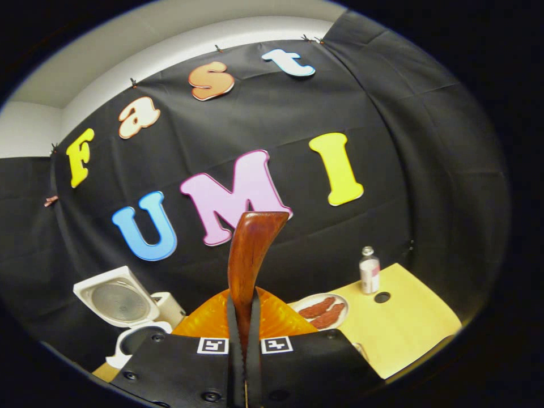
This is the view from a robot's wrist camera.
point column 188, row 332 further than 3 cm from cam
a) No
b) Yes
b) Yes
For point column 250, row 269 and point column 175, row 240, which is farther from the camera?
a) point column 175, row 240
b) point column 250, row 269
a) point column 175, row 240
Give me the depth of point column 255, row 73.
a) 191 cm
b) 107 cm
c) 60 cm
c) 60 cm
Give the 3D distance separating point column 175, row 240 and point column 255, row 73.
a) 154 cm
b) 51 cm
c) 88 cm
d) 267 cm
c) 88 cm
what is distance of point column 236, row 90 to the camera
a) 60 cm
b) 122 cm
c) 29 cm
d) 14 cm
a) 60 cm
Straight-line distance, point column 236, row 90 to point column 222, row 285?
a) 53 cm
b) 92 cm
b) 92 cm
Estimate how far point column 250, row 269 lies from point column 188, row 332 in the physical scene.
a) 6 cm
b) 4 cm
a) 6 cm
